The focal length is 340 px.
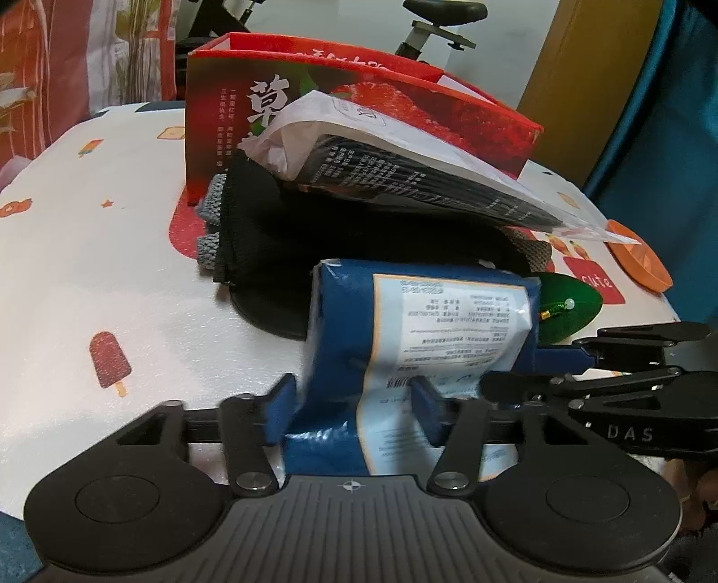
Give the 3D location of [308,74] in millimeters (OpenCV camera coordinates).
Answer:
(-30, -151, 184)

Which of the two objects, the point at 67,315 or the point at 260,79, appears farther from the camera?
the point at 260,79

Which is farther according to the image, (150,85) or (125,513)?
(150,85)

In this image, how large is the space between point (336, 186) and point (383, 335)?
0.073 metres

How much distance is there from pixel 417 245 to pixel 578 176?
2.985 feet

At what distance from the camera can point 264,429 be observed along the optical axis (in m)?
0.083

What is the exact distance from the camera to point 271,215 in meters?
0.167

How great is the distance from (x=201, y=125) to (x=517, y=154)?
0.874 ft

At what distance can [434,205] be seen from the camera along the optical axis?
0.557 ft

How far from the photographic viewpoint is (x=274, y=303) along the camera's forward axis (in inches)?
7.21

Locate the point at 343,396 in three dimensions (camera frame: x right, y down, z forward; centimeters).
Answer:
(-0.4, 4.1, 14.2)

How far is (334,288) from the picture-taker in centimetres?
13.6

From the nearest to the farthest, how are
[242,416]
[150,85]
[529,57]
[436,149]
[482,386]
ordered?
[242,416]
[436,149]
[482,386]
[150,85]
[529,57]

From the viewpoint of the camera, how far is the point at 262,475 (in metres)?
0.060

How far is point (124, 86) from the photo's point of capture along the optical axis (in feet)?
1.377

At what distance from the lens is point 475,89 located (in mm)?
325

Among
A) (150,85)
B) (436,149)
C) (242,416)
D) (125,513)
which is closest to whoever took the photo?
(125,513)

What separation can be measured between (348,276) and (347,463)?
8.0 centimetres

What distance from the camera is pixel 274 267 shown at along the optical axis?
17.7 cm

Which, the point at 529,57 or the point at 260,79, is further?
the point at 529,57

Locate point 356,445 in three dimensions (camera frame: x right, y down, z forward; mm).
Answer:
(2, 63, 138)

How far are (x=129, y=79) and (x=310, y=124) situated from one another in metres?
0.631

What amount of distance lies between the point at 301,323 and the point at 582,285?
0.678ft
